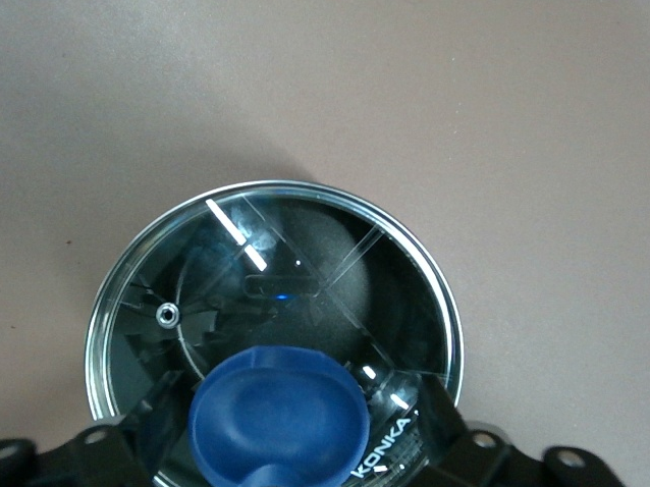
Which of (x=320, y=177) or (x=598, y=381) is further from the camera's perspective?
(x=598, y=381)

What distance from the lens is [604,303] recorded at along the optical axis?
280 millimetres

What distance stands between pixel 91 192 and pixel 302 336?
0.158 meters

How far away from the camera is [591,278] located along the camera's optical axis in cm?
27.7

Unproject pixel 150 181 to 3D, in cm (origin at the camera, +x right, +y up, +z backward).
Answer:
(-10.9, 3.8, -24.6)

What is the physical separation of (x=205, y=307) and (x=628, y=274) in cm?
29.1

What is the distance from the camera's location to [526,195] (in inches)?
10.49

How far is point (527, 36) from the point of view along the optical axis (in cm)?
25.5

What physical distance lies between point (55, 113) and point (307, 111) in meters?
0.151

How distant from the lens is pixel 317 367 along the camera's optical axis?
139 millimetres

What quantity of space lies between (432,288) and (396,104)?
0.427ft

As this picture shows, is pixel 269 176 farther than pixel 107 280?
Yes

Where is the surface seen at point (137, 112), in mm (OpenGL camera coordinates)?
(-115, 80, -241)

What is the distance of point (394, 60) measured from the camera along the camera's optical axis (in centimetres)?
25.0

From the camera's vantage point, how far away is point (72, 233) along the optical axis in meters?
0.245

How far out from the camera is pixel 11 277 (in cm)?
24.5

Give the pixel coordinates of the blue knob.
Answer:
(279,417)

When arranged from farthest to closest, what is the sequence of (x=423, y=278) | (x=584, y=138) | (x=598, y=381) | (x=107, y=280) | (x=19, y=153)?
1. (x=598, y=381)
2. (x=584, y=138)
3. (x=19, y=153)
4. (x=423, y=278)
5. (x=107, y=280)
